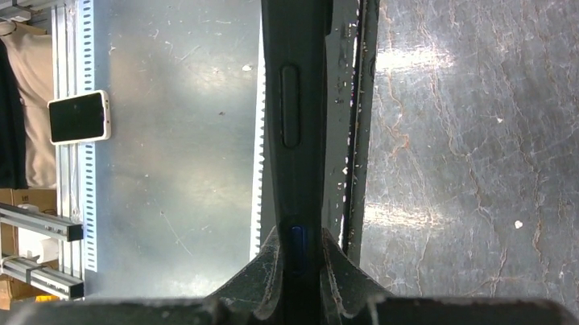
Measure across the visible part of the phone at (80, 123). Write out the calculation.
True size: about 7.8 cm
Edge pixels: (77, 96), (82, 141)
Size in the image = sqrt((82 - 77)^2 + (141 - 96)^2) = 45 px
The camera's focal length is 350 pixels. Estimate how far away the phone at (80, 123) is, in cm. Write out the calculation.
Distance from the camera = focal length * true size / size in the image = 350 * 7.8 / 45 = 60.7 cm
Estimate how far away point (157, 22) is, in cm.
50.6
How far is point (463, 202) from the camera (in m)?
0.341
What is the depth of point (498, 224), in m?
0.329
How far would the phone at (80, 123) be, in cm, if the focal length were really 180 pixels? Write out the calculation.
Distance from the camera = focal length * true size / size in the image = 180 * 7.8 / 45 = 31.2 cm
